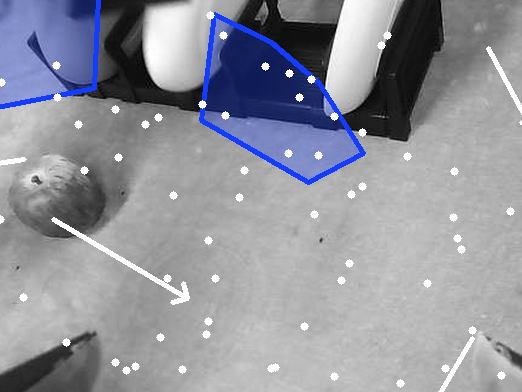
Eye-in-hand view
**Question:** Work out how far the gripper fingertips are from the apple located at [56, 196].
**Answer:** Roughly 40.6 cm

